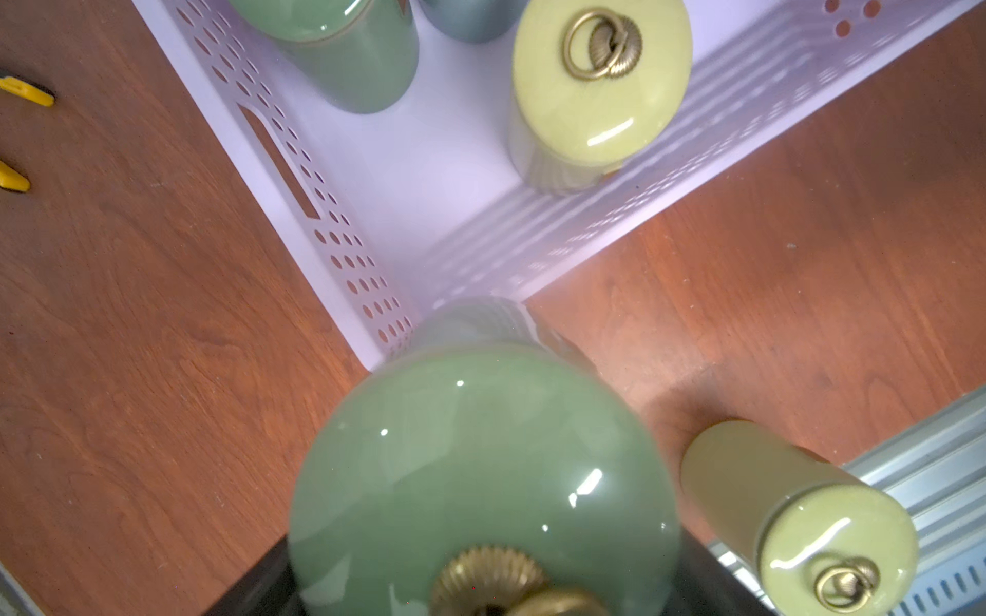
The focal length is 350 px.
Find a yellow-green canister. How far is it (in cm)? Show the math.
Position in the image: (823, 535)
Edge pixels: (761, 584), (829, 463)
Size in the image = √((829 - 761)² + (584 - 463)²) = 139 px
Real size ≈ 7.1 cm
Distance from the camera = focal length · real size / size in the image = 350 · 7.1 / 139 = 17.9 cm
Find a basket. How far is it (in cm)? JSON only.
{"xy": [409, 221], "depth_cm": 24.9}
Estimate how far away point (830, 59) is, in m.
0.22
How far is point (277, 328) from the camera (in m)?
0.26
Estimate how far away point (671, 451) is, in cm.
26.6
